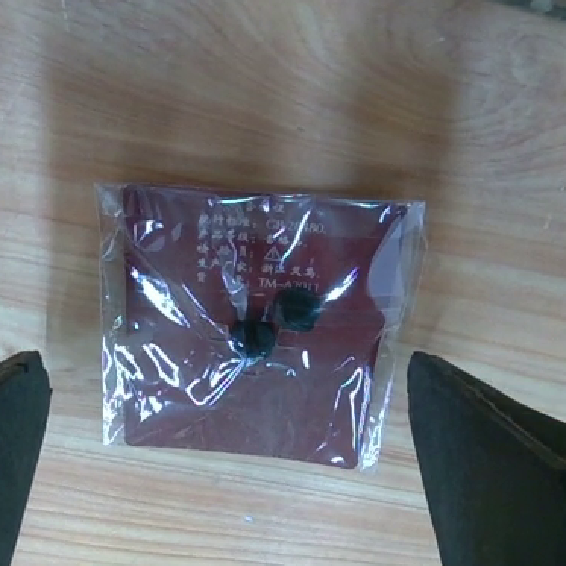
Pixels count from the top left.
In the real world, how wide is the small red packet in centimetres? No need to be exact.
The small red packet is roughly 7 cm across.
What's the depth of the small red packet in this frame in centimetres? No need to be exact.
Along the camera's viewing axis, the small red packet is 14 cm out.
